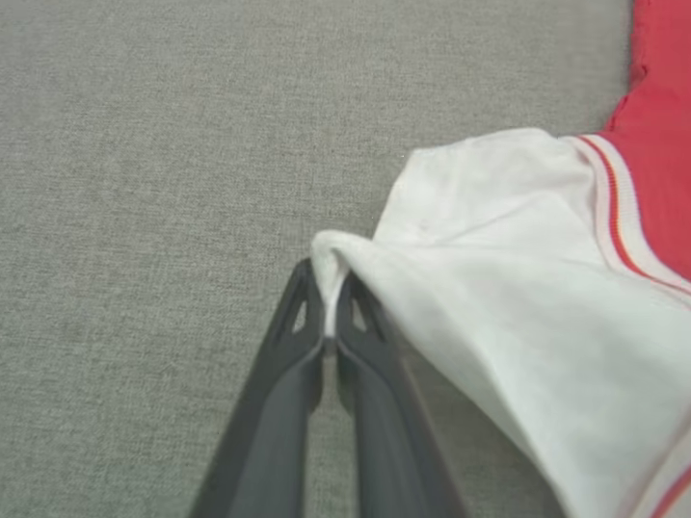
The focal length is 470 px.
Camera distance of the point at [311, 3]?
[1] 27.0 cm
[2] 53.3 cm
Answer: [1]
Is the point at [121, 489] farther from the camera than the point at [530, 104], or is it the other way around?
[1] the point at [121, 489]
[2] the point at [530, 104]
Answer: [2]
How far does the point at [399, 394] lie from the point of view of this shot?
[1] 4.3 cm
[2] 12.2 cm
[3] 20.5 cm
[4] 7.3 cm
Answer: [4]
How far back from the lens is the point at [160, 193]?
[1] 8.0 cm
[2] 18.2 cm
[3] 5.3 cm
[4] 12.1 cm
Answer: [2]
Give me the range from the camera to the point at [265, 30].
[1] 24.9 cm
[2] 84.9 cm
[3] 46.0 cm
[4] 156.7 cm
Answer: [1]
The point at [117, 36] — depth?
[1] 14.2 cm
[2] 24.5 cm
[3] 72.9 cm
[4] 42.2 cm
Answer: [2]
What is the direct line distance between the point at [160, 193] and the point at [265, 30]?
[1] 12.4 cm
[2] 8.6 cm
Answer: [1]
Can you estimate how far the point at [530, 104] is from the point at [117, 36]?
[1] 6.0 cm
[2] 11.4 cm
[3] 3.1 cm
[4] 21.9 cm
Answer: [4]
